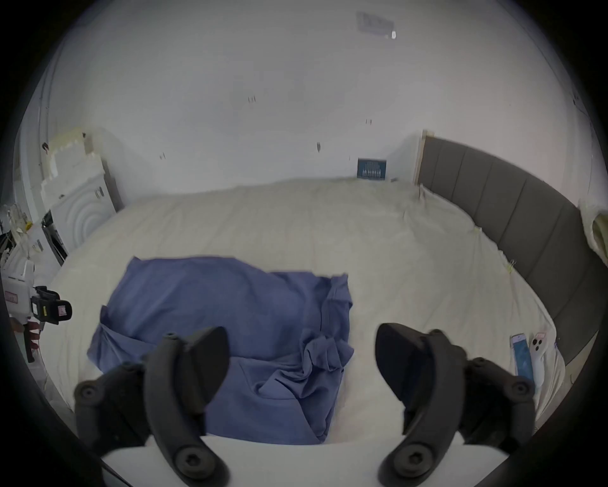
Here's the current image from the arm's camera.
How far away from the viewer does the point at <311, 263> sit?
approx. 40.5 centimetres
Estimate how far from the lens the point at <301, 393> is.
approx. 18.9 centimetres
The point at <433, 295> — depth?
approx. 30.5 centimetres
Under 30 centimetres from the camera, the point at <389, 208>? Answer yes or no.
no
checking depth order, the point at <276, 340> or the point at <198, 121> nearer the camera?
the point at <276, 340>
What's the camera depth reading for the point at <244, 121>?
approx. 77.8 centimetres
